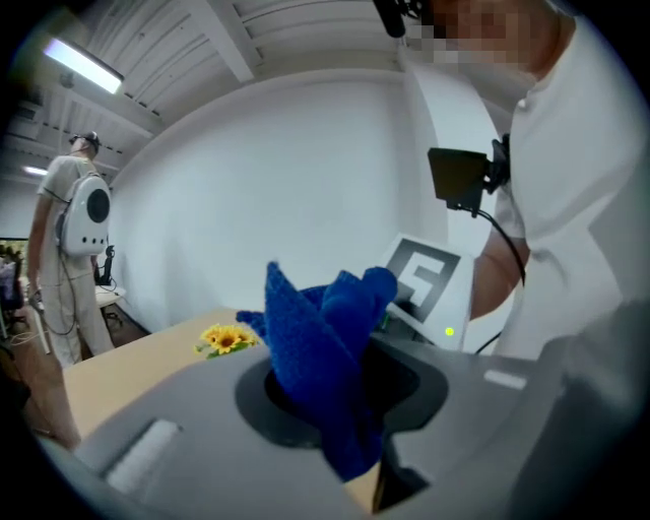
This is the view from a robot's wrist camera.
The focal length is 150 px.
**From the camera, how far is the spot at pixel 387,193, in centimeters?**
78.0

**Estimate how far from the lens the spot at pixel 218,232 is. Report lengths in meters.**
0.925

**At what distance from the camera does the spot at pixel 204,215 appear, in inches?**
36.9

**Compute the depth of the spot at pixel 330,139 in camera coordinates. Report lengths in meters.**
0.799

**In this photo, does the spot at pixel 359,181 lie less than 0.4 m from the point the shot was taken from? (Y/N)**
N.

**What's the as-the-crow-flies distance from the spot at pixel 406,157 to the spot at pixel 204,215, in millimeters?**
1418

